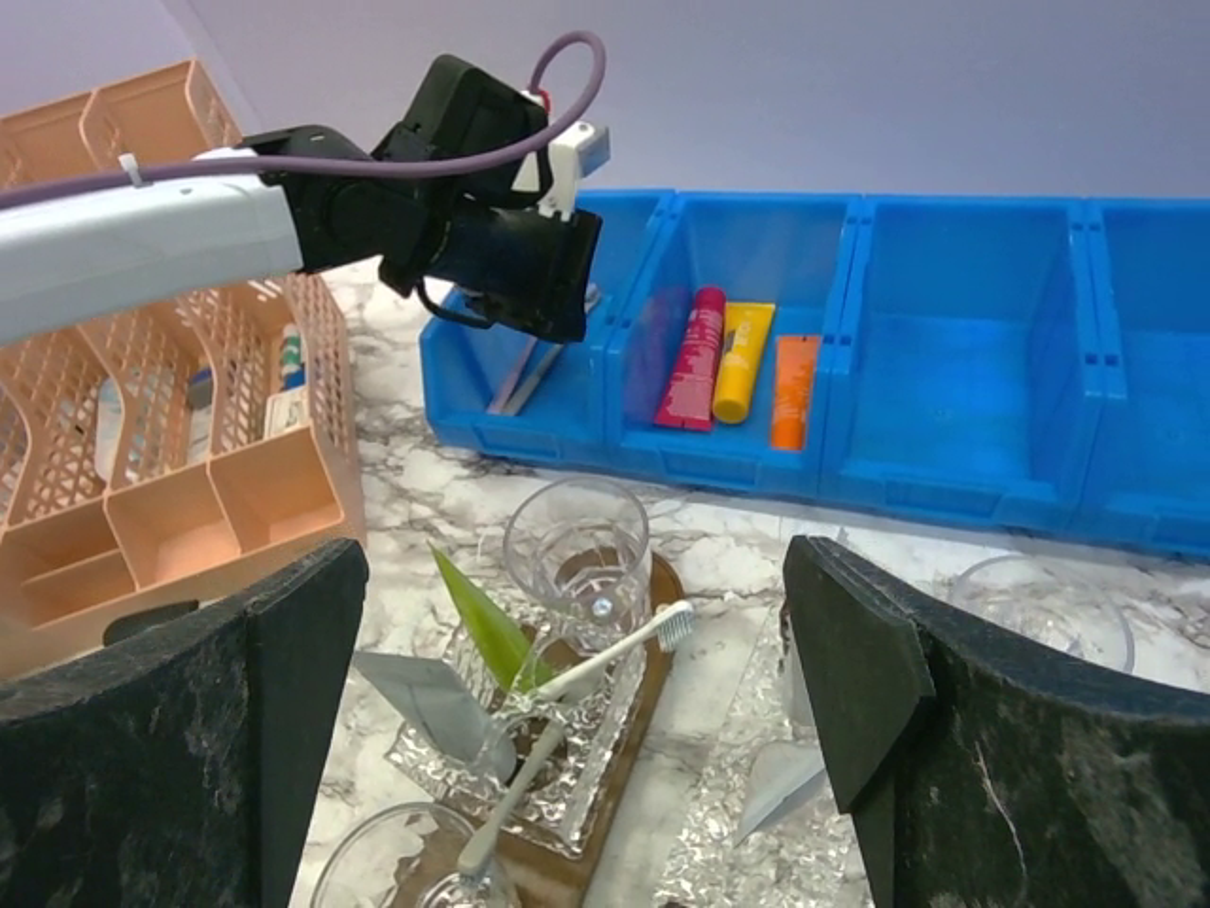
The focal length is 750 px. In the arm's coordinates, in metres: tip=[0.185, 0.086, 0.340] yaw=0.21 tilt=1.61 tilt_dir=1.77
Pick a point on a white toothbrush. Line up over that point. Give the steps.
White toothbrush: pixel (670, 623)
Spot straight below the gripper: (696, 868)
Gap right in the image ~ 0.004 m
Gap up in the image ~ 0.080 m
Image right, in the arm's axes = (cos(yaw), sin(yaw)) = (cos(0.21), sin(0.21)) = (0.978, 0.208)
Image up, in the arm's axes = (-sin(yaw), cos(yaw)) = (-0.208, 0.978)
Move = gap right * image right + gap up * image up = 0.004 * (0.978, 0.208) + 0.080 * (-0.208, 0.978) = (-0.013, 0.079) m
New position = tip + move = (0.185, 0.086) + (-0.013, 0.079) = (0.172, 0.165) m
Distance to move = sqrt((-0.013)**2 + 0.079**2) = 0.080 m
Lined up before moving (within 0.02 m)? 0.080 >= 0.02, so no
